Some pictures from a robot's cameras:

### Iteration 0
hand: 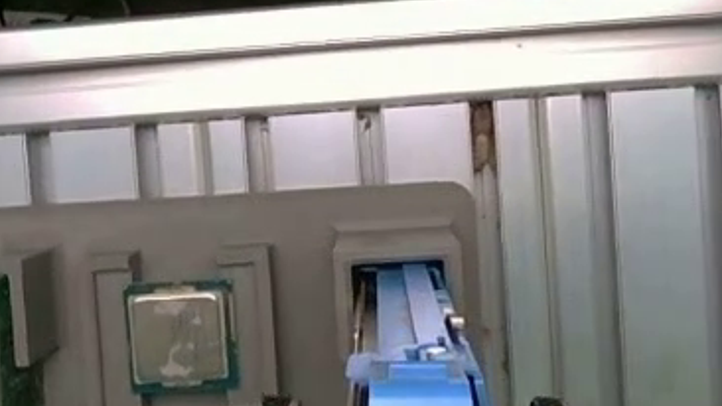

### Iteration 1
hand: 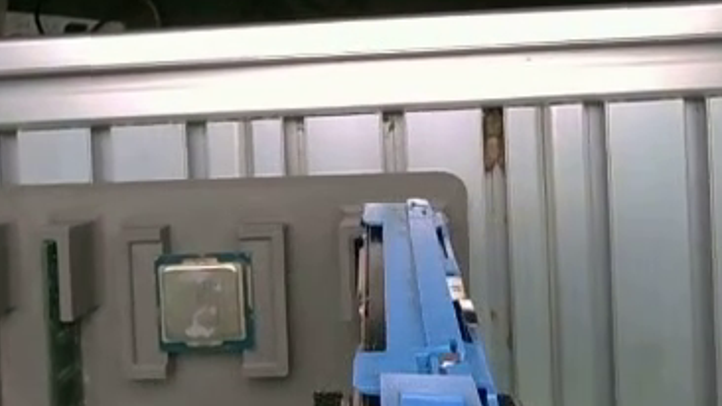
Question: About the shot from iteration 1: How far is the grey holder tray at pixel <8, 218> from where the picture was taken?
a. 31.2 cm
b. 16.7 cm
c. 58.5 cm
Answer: a

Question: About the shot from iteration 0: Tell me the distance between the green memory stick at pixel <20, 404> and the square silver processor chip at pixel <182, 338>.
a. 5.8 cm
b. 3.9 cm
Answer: a

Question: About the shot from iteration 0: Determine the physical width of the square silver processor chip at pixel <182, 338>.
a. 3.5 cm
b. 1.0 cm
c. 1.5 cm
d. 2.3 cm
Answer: a

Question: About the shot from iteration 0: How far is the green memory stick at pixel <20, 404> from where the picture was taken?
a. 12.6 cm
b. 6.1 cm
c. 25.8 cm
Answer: c

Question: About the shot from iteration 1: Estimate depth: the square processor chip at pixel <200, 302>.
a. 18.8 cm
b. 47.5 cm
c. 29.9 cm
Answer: c

